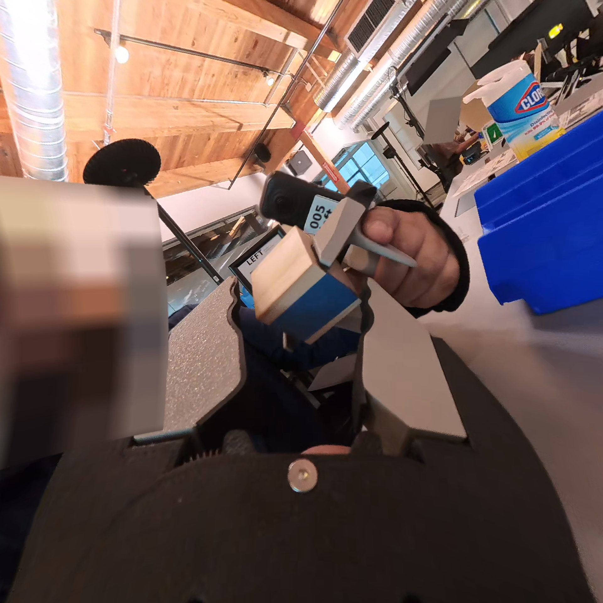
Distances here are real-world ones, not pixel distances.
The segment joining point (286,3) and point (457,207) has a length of 402.2 cm.
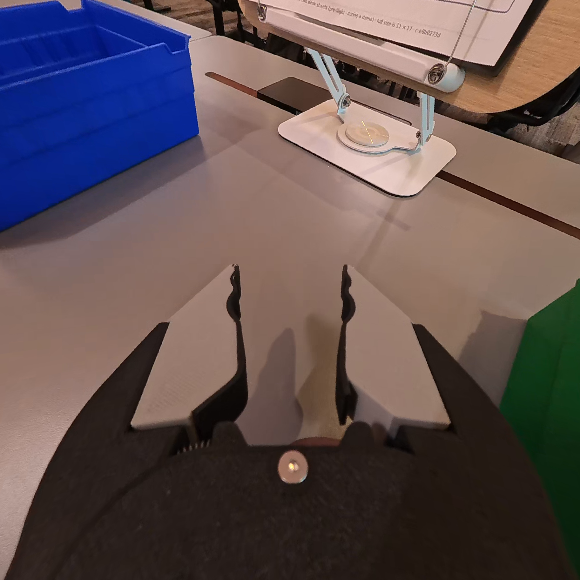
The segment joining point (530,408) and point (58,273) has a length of 37.0 cm.
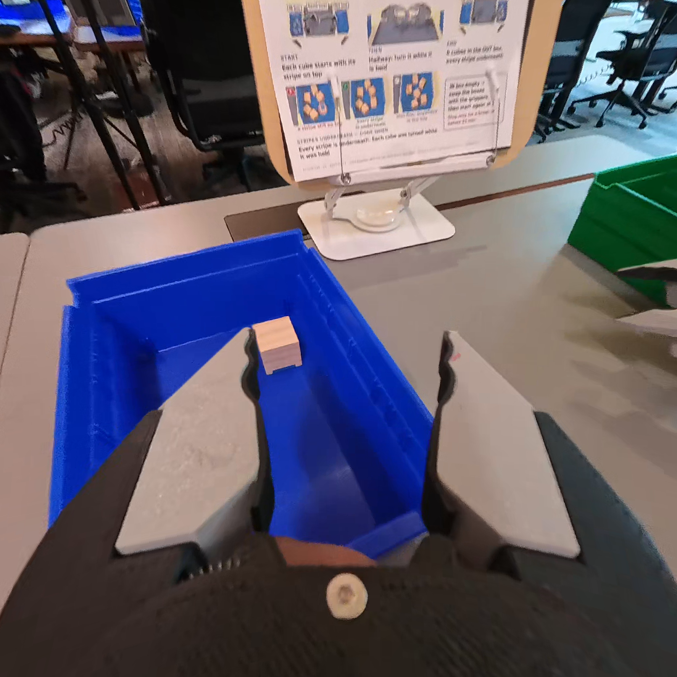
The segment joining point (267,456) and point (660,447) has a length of 40.4 cm.
